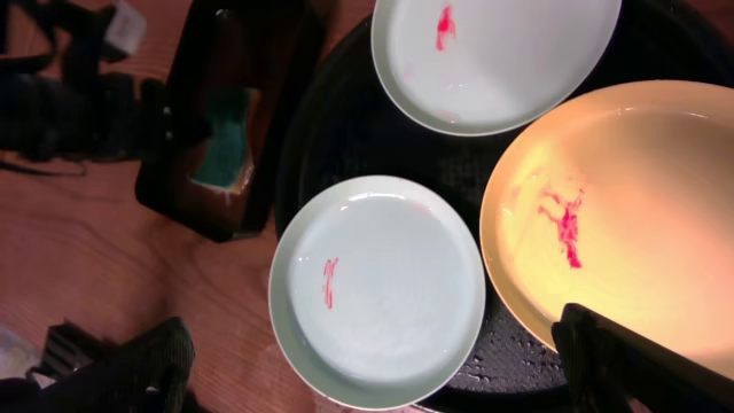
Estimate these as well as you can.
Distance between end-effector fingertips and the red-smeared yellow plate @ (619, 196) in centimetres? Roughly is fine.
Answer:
23cm.
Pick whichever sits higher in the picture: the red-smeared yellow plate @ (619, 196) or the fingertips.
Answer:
The red-smeared yellow plate @ (619, 196).
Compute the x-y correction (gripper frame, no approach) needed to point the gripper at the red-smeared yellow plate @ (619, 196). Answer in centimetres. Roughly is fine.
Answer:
Right 17cm / down 3cm.
